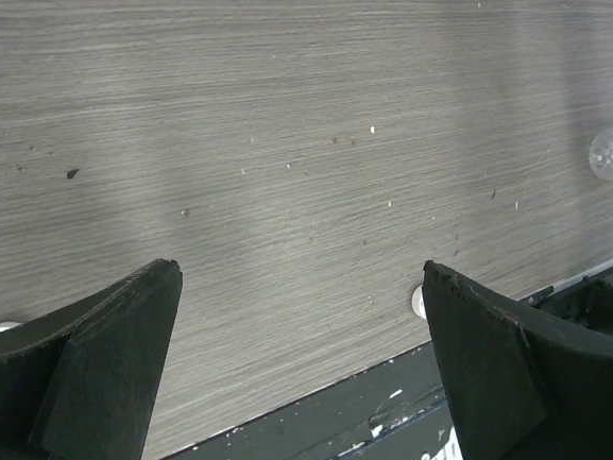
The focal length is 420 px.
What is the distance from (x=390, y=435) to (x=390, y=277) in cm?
13.2

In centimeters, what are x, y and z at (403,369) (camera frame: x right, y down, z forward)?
(8.3, 11.9, 35.6)

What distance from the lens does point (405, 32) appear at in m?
0.34

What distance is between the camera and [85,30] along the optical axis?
24.0 centimetres

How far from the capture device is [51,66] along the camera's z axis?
0.23 m

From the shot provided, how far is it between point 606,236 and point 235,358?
0.46m

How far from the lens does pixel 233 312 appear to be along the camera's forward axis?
28.8 centimetres

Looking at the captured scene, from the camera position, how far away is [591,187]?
468mm

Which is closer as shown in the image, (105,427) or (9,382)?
(9,382)

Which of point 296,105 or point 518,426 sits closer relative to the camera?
point 518,426

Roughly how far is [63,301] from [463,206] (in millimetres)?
323

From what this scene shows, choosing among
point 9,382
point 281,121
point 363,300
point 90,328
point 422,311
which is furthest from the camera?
point 422,311

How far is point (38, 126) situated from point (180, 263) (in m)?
0.11

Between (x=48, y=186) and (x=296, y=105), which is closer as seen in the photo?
(x=48, y=186)

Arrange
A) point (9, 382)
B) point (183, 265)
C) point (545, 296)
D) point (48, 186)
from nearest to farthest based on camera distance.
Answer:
point (9, 382) < point (48, 186) < point (183, 265) < point (545, 296)

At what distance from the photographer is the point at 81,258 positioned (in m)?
0.24

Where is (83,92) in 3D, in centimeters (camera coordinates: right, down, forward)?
(-13.0, -8.0, 24.2)

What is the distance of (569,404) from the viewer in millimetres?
68

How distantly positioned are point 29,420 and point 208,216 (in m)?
0.21

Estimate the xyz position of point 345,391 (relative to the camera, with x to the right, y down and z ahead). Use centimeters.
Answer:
(3.1, 12.8, 33.2)

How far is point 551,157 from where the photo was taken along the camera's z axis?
1.426ft

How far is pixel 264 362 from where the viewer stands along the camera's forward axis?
30.0cm

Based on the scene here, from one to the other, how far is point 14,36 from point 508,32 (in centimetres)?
40.5
